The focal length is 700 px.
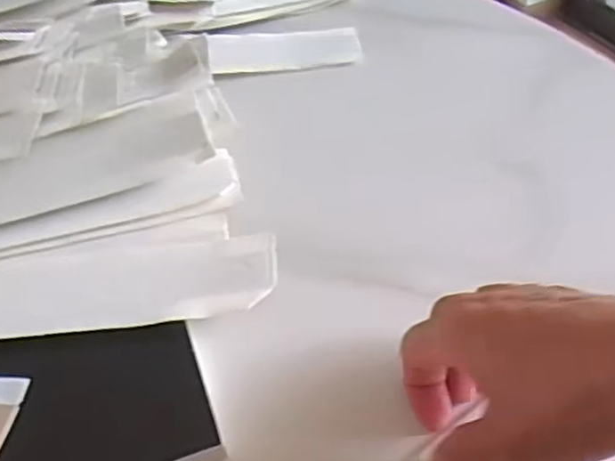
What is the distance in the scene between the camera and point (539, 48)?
0.583 m

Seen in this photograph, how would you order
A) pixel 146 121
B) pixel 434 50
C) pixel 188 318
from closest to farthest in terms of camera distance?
pixel 188 318 → pixel 146 121 → pixel 434 50

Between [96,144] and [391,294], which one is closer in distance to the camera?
[391,294]

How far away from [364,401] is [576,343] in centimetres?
13.8

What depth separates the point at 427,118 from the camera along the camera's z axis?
559mm

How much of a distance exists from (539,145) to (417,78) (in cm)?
12.0

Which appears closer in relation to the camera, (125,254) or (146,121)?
(125,254)

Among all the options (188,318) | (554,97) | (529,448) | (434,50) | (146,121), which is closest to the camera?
(529,448)

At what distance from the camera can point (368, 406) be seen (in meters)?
0.369

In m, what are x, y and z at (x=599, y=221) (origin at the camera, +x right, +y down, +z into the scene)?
(0.198, -0.006, 0.478)

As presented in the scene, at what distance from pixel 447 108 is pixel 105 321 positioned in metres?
0.315

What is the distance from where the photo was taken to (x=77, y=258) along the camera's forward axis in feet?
1.452

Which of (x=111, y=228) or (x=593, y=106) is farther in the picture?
(x=593, y=106)

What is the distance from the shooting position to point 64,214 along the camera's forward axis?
1.507 ft

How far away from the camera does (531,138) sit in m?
0.527

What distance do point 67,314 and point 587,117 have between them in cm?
39.0

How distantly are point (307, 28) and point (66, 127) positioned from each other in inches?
10.86

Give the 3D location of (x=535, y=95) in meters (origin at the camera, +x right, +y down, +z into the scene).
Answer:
(0.176, -0.104, 0.546)

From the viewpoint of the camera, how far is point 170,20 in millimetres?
633

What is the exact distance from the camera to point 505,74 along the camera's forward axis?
1.860 feet

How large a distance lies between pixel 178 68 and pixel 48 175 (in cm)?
13.2

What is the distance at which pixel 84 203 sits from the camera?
465 millimetres

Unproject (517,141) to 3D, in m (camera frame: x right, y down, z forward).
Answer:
(0.158, -0.067, 0.529)
